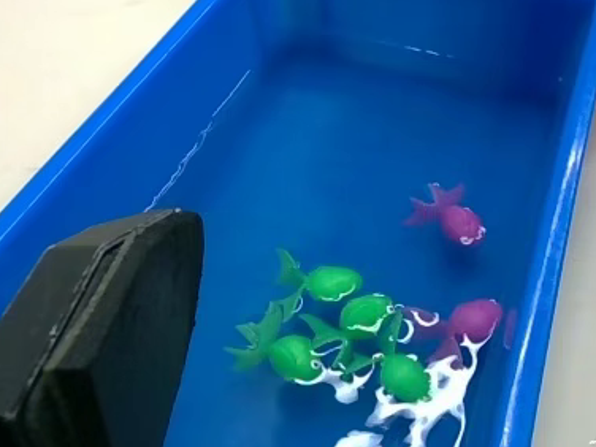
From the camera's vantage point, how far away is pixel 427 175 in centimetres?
30.6

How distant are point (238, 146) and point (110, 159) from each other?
0.086m

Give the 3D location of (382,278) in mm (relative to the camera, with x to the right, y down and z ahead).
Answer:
(36, 23, 262)

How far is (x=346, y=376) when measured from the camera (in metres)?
0.232

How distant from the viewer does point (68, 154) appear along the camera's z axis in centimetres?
24.6

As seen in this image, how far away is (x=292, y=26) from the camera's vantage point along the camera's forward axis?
0.370 metres

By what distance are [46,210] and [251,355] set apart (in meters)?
0.093

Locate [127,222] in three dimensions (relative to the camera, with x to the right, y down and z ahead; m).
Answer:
(-0.022, 0.000, 0.084)

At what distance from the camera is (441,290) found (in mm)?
253

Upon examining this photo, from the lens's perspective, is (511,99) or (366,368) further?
(511,99)

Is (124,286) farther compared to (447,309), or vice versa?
(447,309)

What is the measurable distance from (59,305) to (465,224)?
0.221 metres

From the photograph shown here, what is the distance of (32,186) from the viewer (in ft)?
0.778

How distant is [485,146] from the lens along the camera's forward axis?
1.042 ft

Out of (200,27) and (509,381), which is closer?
(509,381)

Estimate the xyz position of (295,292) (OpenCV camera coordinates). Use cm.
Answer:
(0.0, 2.9, 25.8)

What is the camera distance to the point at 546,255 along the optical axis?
0.652 ft

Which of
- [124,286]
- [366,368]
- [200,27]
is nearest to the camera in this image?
[124,286]

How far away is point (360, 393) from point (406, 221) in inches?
3.53

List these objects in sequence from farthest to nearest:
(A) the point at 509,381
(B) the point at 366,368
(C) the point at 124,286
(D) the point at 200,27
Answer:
(D) the point at 200,27 > (B) the point at 366,368 > (A) the point at 509,381 > (C) the point at 124,286

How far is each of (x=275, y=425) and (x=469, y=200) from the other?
138 mm

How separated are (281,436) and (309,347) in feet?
0.112

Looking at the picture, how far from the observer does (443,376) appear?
0.226 metres
